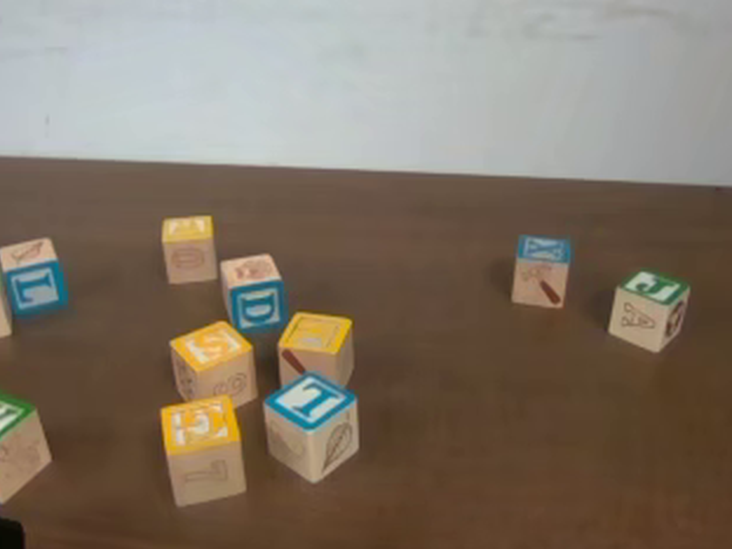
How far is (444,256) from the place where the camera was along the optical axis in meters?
0.512

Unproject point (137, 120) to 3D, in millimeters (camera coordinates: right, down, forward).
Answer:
(-191, -129, 635)

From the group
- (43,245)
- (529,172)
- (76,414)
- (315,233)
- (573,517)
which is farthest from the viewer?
(529,172)

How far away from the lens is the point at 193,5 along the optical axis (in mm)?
580

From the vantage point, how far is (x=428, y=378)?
0.399 meters

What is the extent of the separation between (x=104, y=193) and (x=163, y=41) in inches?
5.07

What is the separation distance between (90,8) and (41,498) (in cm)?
40.8

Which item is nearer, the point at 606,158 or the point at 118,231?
the point at 118,231

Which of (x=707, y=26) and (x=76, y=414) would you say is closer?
(x=76, y=414)

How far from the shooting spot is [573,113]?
0.590 m

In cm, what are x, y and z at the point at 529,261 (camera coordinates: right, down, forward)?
(9.8, -0.8, 45.6)

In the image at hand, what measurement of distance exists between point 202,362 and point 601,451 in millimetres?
191

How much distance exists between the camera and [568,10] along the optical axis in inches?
21.67

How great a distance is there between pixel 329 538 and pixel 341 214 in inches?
11.69

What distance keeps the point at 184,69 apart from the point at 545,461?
1.396 feet

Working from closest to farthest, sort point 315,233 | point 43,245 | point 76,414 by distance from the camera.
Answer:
point 76,414, point 43,245, point 315,233

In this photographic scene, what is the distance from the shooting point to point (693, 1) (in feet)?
1.761

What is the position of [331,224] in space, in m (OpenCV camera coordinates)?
(-0.025, -0.037, 0.554)

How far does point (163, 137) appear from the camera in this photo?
25.20 inches

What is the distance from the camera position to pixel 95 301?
0.463 meters

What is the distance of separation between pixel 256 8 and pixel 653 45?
0.298m

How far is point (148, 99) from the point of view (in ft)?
2.046

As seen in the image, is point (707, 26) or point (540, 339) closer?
point (540, 339)
